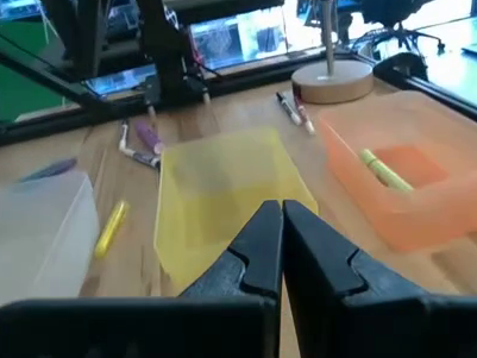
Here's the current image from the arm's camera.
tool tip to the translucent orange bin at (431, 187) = 22.3 cm
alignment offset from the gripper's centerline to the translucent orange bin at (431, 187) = 12.9 cm right, then 7.2 cm down
